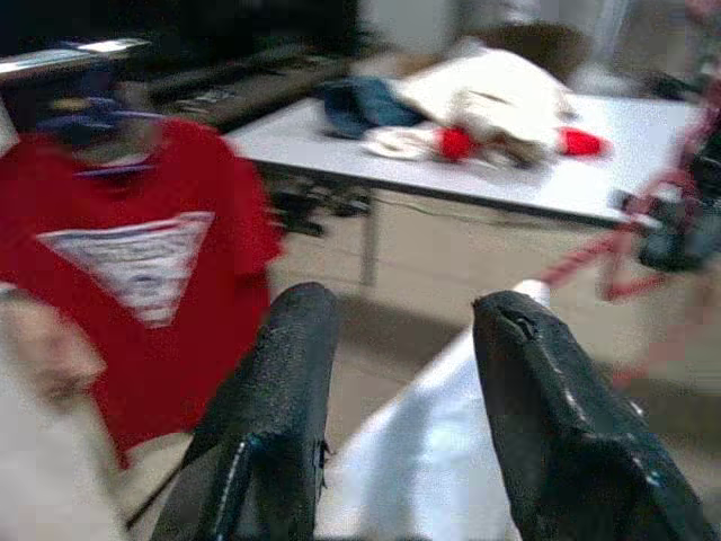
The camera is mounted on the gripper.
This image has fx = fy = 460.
1. Is pixel (504, 64) nearer to the point the photo was taken from than pixel (144, 230)? Answer yes or no.
No.
2. Is pixel (374, 87) nearer to the point the photo was taken from than pixel (576, 151)? Answer yes or no.
No.
3. Is pixel (346, 107) nearer to the point the photo was taken from than pixel (70, 449)? Answer yes or no.
No.
4. How far is pixel (415, 108) from me, looking through this camera? Reply in plain English.
The depth of pixel (415, 108) is 36.5 inches.
